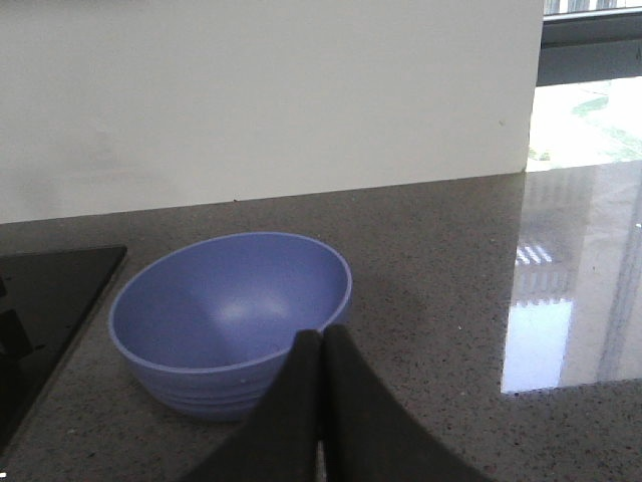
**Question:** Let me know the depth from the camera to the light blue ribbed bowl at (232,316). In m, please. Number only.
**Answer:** 0.383

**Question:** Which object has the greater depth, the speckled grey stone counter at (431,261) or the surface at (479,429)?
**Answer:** speckled grey stone counter at (431,261)

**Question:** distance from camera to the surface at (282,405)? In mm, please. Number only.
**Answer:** 80

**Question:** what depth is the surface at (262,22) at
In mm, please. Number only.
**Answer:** 534

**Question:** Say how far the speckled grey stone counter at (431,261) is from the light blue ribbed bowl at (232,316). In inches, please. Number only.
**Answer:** 7.6

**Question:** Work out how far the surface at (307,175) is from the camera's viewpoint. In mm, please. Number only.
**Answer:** 618

